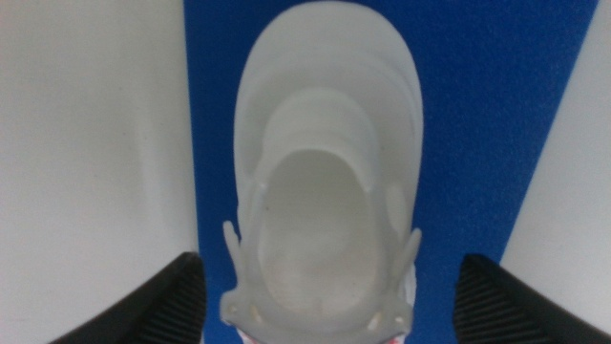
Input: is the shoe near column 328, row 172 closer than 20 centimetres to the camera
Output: Yes
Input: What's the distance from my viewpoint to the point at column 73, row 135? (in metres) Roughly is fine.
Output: 0.15
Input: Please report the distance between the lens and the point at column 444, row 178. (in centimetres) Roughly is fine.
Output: 15
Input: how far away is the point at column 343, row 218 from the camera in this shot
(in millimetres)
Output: 146
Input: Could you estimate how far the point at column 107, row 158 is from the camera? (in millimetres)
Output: 155
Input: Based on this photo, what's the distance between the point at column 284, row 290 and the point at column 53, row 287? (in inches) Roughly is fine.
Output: 4
